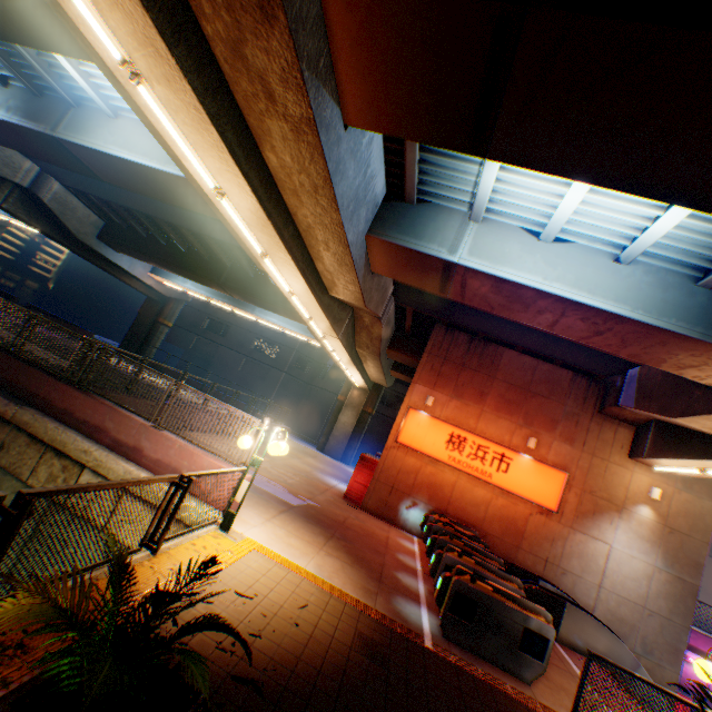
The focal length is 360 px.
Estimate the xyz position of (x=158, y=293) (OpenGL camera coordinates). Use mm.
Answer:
(-18669, 5942, -33656)

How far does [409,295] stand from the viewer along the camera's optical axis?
676 inches

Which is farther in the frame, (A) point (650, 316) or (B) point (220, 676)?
(A) point (650, 316)

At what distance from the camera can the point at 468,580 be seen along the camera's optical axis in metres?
7.04

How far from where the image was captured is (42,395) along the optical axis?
30.2ft

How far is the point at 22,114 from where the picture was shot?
12547mm

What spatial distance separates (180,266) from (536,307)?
72.5 ft

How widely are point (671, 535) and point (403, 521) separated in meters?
9.93

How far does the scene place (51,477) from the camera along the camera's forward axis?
27.4 feet

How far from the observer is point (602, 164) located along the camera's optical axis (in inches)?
198

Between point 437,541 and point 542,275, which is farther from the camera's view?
point 437,541

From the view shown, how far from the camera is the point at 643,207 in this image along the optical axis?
23.3 feet

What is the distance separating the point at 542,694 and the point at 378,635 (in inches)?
129

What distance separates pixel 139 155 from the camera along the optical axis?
11320 mm

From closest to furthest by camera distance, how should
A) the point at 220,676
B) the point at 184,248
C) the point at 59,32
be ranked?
the point at 220,676
the point at 59,32
the point at 184,248

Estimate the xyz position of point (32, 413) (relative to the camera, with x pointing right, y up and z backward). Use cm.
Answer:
(-788, -140, -868)

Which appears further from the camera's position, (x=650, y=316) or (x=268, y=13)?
(x=650, y=316)

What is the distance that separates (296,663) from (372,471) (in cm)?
1120

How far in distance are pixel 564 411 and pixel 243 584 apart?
1408 cm

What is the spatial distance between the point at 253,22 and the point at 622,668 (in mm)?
10492

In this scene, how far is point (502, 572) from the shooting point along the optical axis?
8.64 m

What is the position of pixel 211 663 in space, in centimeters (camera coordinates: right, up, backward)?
(-155, -332, -384)

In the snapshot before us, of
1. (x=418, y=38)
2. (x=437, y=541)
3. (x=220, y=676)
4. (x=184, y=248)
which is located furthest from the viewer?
(x=184, y=248)
